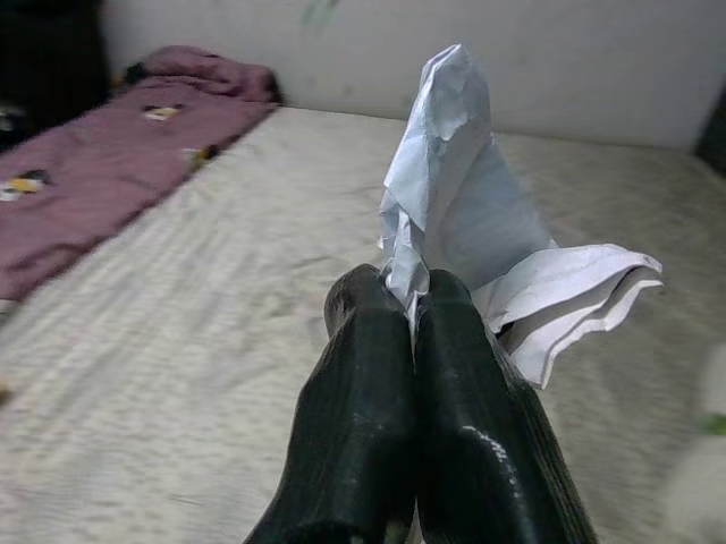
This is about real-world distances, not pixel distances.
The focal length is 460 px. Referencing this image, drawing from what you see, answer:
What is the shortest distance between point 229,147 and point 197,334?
0.664 meters

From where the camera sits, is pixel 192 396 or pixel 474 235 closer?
pixel 474 235

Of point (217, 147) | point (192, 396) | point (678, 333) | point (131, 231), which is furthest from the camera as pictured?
point (217, 147)

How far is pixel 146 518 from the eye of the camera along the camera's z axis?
0.434 m

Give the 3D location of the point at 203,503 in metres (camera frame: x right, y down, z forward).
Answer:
(-0.151, 0.225, 0.446)

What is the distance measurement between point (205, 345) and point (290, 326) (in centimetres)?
11.5

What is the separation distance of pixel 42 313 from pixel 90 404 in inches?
8.03

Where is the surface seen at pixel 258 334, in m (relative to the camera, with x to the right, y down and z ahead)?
(-0.140, 0.088, 0.633)

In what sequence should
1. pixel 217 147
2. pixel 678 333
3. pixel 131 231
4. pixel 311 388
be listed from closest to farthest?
pixel 311 388 < pixel 678 333 < pixel 131 231 < pixel 217 147

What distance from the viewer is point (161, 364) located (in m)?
0.584

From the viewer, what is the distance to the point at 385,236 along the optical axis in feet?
0.299

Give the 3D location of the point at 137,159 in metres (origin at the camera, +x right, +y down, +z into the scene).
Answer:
(-0.484, -0.243, 1.002)

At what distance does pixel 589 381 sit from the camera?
0.601m

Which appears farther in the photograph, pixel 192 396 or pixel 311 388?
pixel 192 396

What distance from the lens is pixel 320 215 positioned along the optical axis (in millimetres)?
900

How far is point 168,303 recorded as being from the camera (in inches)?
26.72

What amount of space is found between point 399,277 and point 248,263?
70.8 cm

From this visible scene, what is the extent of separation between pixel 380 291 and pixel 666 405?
2.126 ft

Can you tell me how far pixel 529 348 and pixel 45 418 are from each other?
0.580 m

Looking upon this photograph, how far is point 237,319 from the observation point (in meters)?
0.657

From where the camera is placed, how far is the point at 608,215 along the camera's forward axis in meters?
0.969

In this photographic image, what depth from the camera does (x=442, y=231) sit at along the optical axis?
0.403 feet

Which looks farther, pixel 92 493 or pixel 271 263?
pixel 271 263
